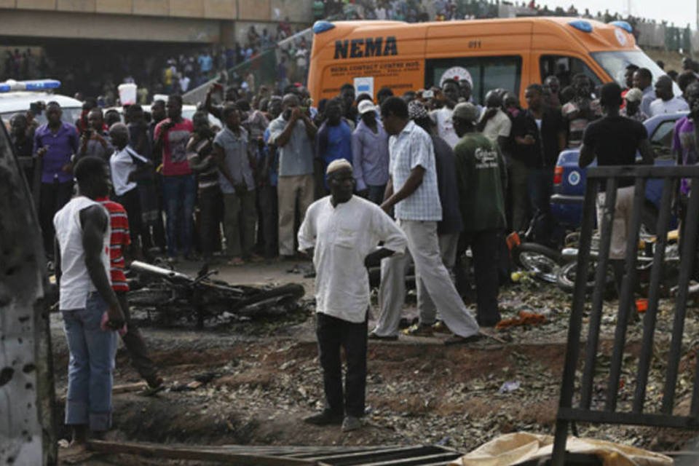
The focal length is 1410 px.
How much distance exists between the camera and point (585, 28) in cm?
1859

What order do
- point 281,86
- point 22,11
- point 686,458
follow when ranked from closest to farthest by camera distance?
point 686,458
point 281,86
point 22,11

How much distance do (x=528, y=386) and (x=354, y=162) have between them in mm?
5664

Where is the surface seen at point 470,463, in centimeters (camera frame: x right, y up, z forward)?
(62, -118, 720)

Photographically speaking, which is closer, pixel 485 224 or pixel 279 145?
pixel 485 224

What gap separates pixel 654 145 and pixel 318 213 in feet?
18.6

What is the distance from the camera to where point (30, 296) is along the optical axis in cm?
463

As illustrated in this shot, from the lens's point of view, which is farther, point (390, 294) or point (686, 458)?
point (390, 294)

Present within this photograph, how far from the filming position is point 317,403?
1008cm

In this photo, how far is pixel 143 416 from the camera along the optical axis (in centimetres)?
1026

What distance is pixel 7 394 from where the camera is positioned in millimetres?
4590

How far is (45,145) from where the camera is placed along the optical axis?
16641mm

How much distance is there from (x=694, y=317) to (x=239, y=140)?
6.42 metres

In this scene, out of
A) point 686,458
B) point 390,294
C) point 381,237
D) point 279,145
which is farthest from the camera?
point 279,145

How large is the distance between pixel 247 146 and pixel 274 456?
8353mm

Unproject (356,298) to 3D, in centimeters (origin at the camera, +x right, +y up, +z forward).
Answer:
(4, -41, 881)

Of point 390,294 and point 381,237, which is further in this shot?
point 390,294

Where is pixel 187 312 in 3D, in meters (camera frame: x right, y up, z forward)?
(-1.42, -0.70, 12.36)

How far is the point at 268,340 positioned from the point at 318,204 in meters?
2.86

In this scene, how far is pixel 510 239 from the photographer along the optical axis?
13266 millimetres

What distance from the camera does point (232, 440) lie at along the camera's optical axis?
966cm

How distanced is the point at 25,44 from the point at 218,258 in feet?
99.4

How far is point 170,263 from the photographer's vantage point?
635 inches
